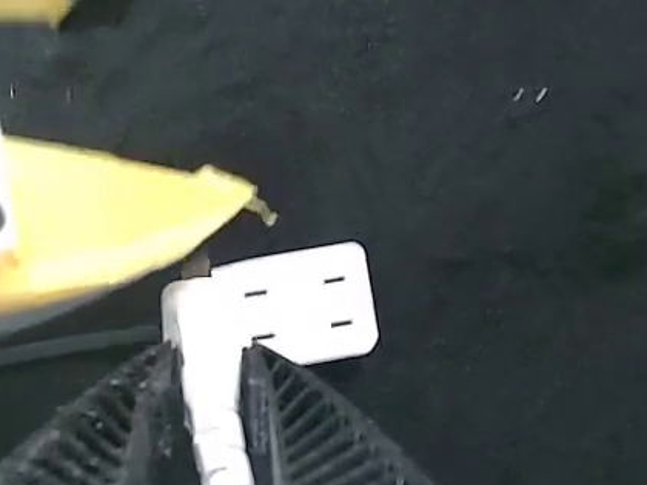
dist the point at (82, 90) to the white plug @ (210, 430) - 5 in
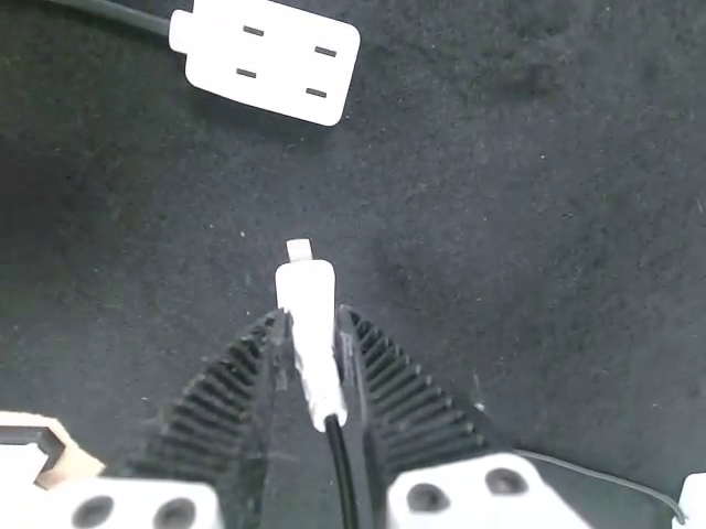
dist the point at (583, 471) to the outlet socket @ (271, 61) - 9 in
